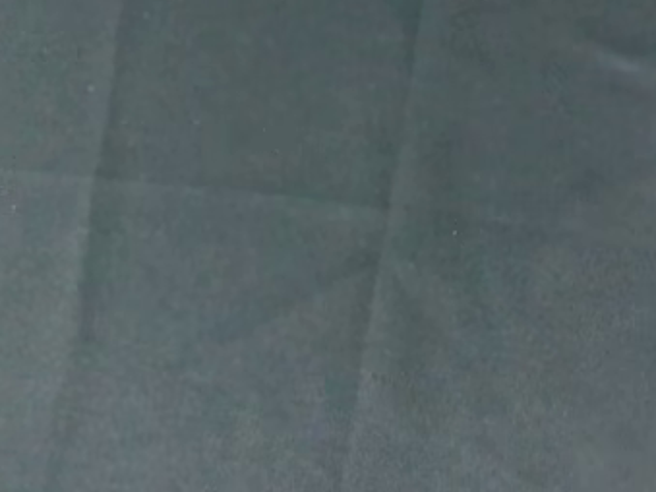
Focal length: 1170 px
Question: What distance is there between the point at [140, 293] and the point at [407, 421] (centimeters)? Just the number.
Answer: 9.7

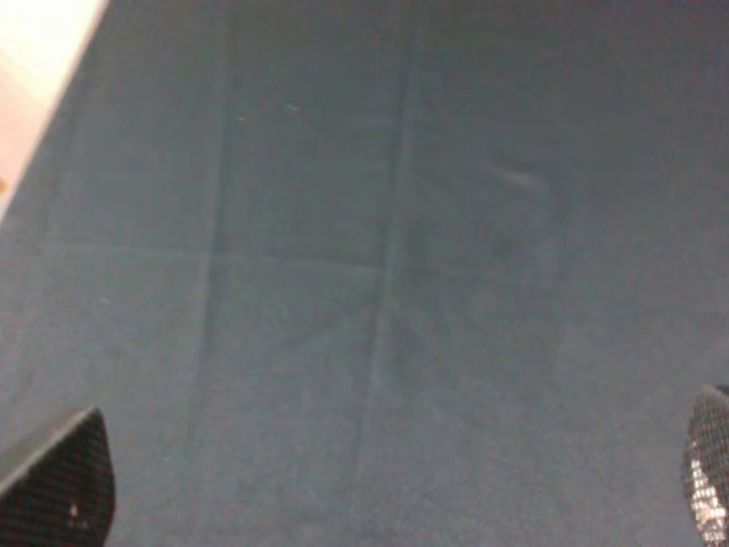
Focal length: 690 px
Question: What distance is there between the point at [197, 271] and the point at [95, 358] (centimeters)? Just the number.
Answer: 7.2

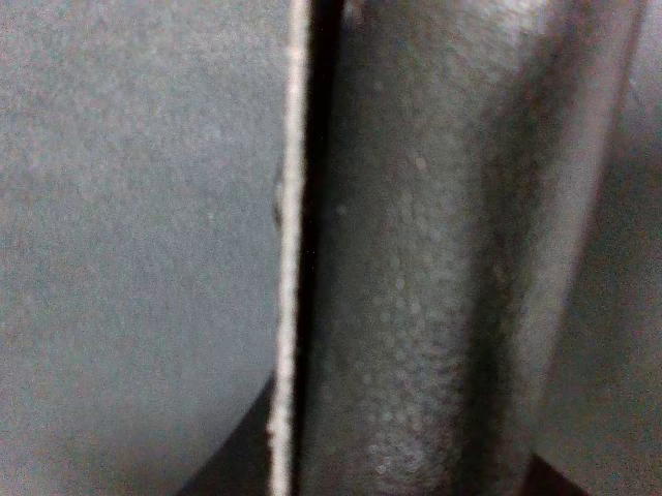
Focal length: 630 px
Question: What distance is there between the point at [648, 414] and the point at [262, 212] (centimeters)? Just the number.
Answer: 10.2

